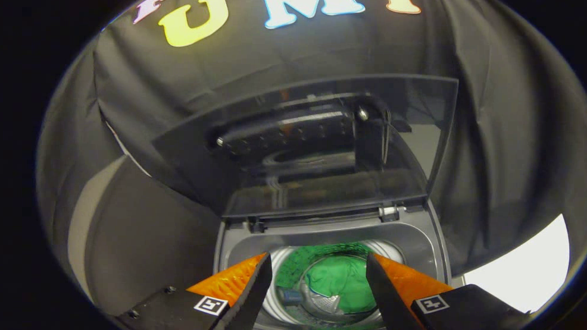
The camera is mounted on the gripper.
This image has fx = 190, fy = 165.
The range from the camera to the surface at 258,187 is 27cm.
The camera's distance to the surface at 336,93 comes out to 16cm.
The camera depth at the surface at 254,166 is 24cm.
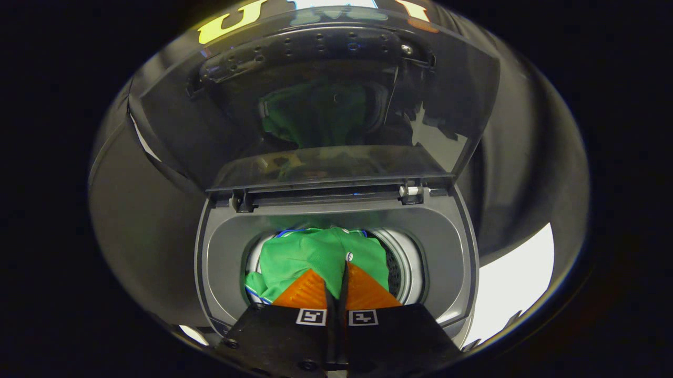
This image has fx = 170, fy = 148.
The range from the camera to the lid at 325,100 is 12cm.
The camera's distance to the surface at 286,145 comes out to 15cm.
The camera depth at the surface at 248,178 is 19cm.
